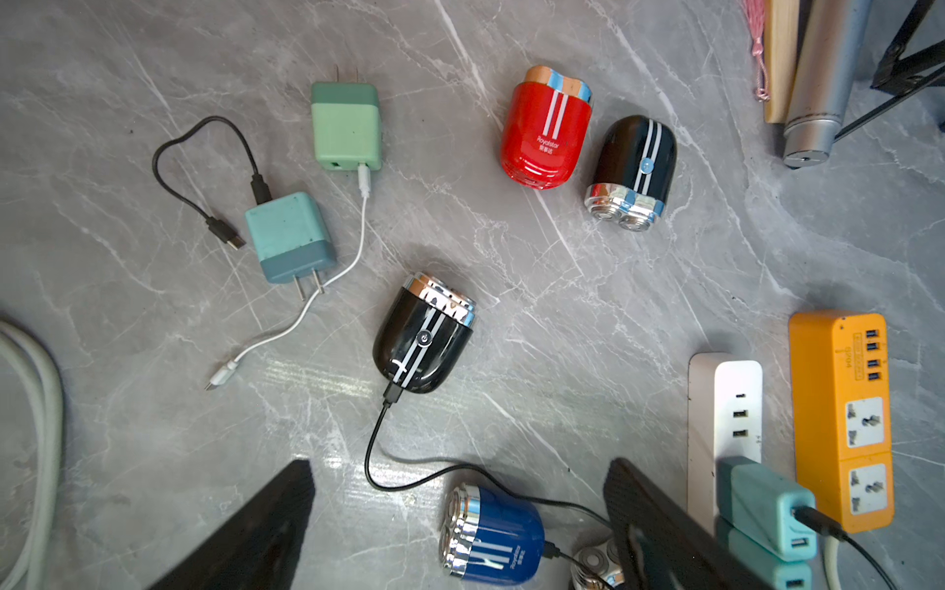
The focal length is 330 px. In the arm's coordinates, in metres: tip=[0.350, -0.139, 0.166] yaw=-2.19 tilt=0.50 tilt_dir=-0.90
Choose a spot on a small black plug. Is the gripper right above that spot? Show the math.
Small black plug: pixel (221, 230)
Spot straight below the gripper: (434, 374)
Gap right in the image ≈ -0.138 m
Gap up in the image ≈ 0.089 m
Image right, in the arm's axes = (cos(yaw), sin(yaw)) = (cos(-2.19), sin(-2.19)) = (-0.580, -0.814)
Image up, in the arm's axes = (-sin(yaw), cos(yaw)) = (0.814, -0.580)
Move = gap right × image right + gap up × image up = -0.138 × (-0.580, -0.814) + 0.089 × (0.814, -0.580) = (0.152, 0.061) m
Target = tip + move = (0.350, -0.139) + (0.152, 0.061) = (0.502, -0.078) m
Length of the move = √(0.152² + 0.061²) = 0.164 m
Lined up (within 0.02 m)? 0.164 ≥ 0.02, so no
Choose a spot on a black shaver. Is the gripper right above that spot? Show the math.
Black shaver: pixel (425, 333)
Spot straight below the gripper: (434, 374)
Gap right in the image ≈ -0.006 m
Gap up in the image ≈ 0.026 m
Image right, in the arm's axes = (cos(yaw), sin(yaw)) = (cos(-2.19), sin(-2.19)) = (-0.580, -0.814)
Image up, in the arm's axes = (-sin(yaw), cos(yaw)) = (0.814, -0.580)
Move = gap right × image right + gap up × image up = -0.006 × (-0.580, -0.814) + 0.026 × (0.814, -0.580) = (0.025, -0.010) m
Target = tip + move = (0.350, -0.139) + (0.025, -0.010) = (0.375, -0.149) m
Length of the move = √(0.025² + (-0.010)²) = 0.027 m
Lined up (within 0.02 m)? 0.027 ≥ 0.02, so no
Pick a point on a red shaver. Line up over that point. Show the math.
Red shaver: pixel (549, 113)
Spot straight below the gripper: (434, 374)
Gap right in the image ≈ 0.076 m
Gap up in the image ≈ 0.161 m
Image right, in the arm's axes = (cos(yaw), sin(yaw)) = (cos(-2.19), sin(-2.19)) = (-0.580, -0.814)
Image up, in the arm's axes = (-sin(yaw), cos(yaw)) = (0.814, -0.580)
Move = gap right × image right + gap up × image up = 0.076 × (-0.580, -0.814) + 0.161 × (0.814, -0.580) = (0.087, -0.155) m
Target = tip + move = (0.350, -0.139) + (0.087, -0.155) = (0.437, -0.294) m
Length of the move = √(0.087² + (-0.155)²) = 0.178 m
Lined up before the move (within 0.02 m)? 0.178 ≥ 0.02, so no
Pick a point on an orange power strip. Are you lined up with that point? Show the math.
Orange power strip: pixel (838, 340)
Spot straight below the gripper: (434, 374)
Gap right in the image ≈ 0.306 m
Gap up in the image ≈ 0.015 m
Image right, in the arm's axes = (cos(yaw), sin(yaw)) = (cos(-2.19), sin(-2.19)) = (-0.580, -0.814)
Image up, in the arm's axes = (-sin(yaw), cos(yaw)) = (0.814, -0.580)
Move = gap right × image right + gap up × image up = 0.306 × (-0.580, -0.814) + 0.015 × (0.814, -0.580) = (-0.165, -0.258) m
Target = tip + move = (0.350, -0.139) + (-0.165, -0.258) = (0.185, -0.397) m
Length of the move = √((-0.165)² + (-0.258)²) = 0.306 m
Lined up (within 0.02 m)? 0.306 ≥ 0.02, so no
